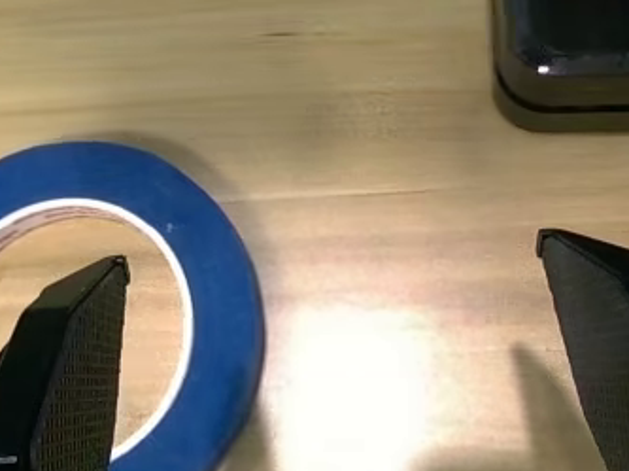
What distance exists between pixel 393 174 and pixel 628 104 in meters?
0.07

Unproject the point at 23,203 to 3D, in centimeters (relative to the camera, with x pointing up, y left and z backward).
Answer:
(0.9, 8.6, -21.6)

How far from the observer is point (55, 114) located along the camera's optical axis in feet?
0.78

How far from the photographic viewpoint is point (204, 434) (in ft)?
0.62

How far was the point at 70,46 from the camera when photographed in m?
0.25

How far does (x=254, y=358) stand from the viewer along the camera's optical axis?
195 mm

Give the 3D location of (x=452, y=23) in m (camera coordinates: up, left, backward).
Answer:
(0.066, -0.043, -0.230)

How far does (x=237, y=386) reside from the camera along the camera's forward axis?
0.633 ft

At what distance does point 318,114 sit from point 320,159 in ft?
0.05

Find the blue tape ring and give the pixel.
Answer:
(212, 322)

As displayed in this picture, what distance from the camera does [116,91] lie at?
0.24 m

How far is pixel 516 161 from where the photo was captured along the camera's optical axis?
21.4 cm

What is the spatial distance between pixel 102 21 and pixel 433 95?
0.11m

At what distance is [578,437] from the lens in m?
0.19

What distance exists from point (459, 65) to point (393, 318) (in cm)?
8.1
